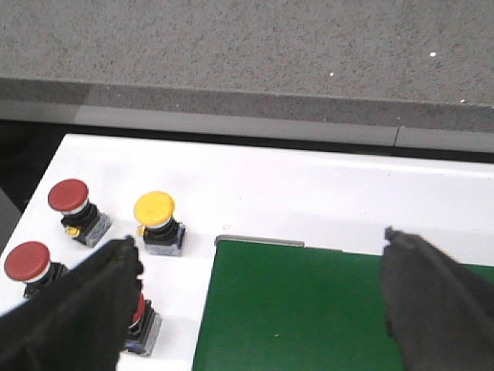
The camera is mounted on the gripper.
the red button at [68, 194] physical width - 1.4 in
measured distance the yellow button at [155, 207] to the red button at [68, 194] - 3.5 in
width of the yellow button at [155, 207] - 1.4 in
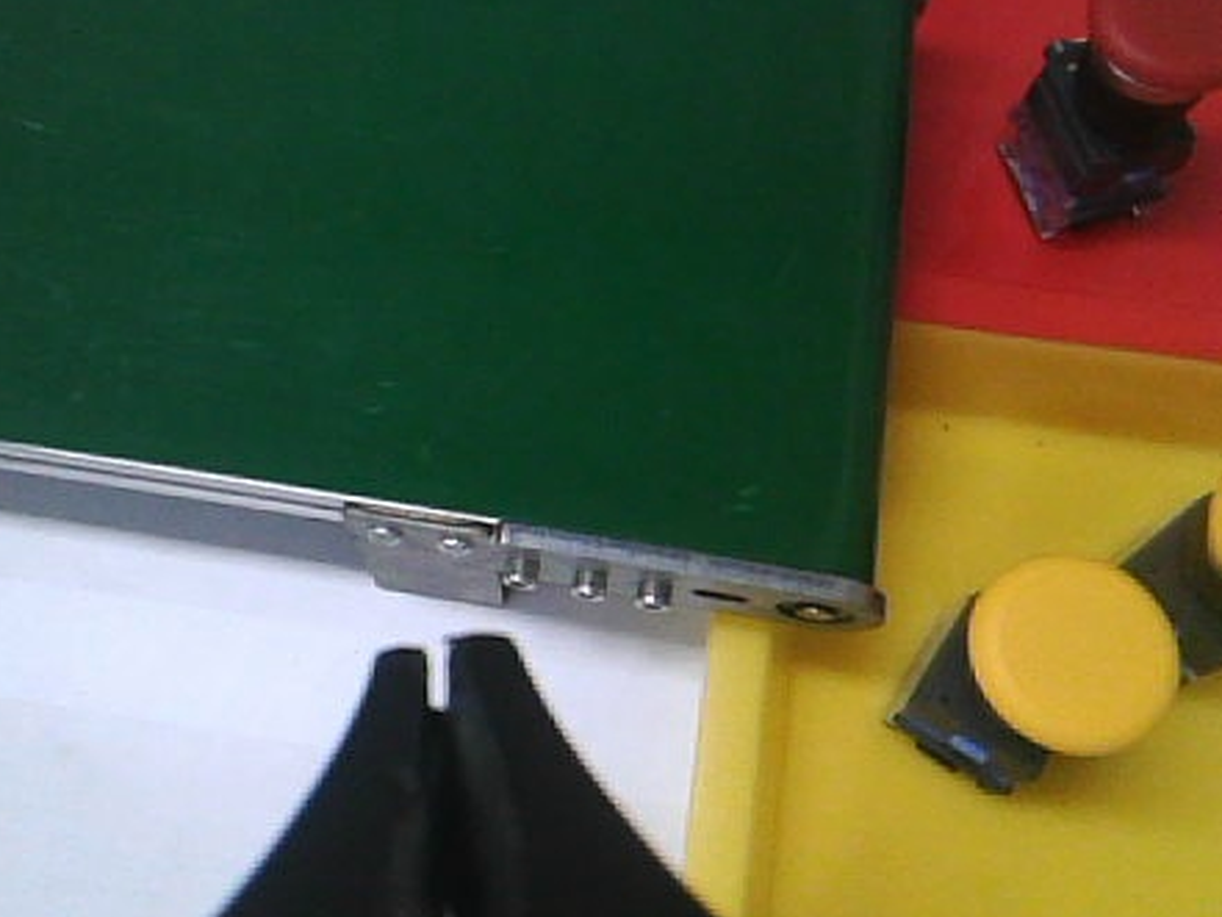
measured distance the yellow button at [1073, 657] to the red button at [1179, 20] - 5.9 in
